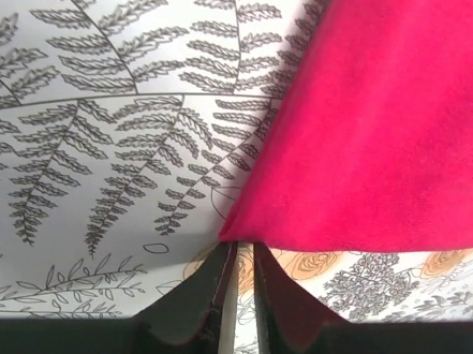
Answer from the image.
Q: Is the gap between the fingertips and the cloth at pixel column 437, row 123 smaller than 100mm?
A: Yes.
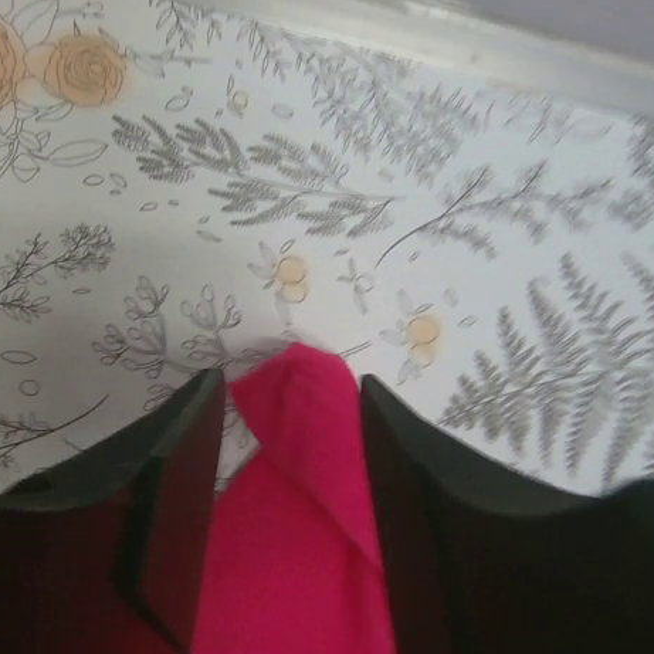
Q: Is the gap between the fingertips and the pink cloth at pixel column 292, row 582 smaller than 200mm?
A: Yes.
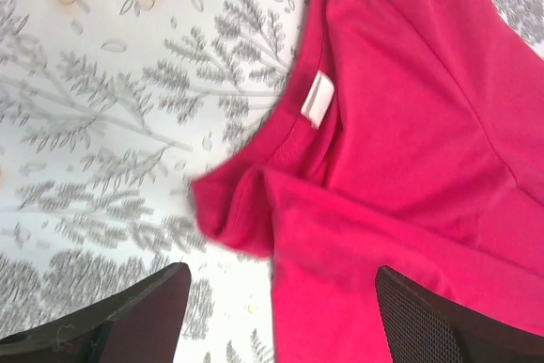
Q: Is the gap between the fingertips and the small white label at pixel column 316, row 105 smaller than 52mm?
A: No.
